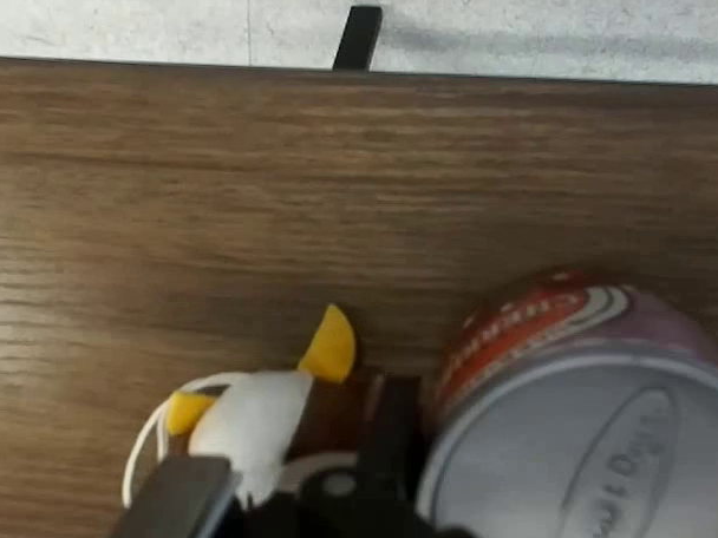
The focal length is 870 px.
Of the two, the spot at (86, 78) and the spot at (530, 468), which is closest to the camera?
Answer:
The spot at (530, 468)
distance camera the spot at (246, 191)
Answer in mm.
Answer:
Approx. 205 millimeters
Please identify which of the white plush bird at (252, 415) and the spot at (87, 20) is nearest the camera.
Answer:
The white plush bird at (252, 415)
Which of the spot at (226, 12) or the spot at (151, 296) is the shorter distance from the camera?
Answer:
The spot at (151, 296)
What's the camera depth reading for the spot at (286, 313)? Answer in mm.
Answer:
Approx. 210 millimeters
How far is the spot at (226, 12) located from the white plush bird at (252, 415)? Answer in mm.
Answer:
Approx. 803 millimeters
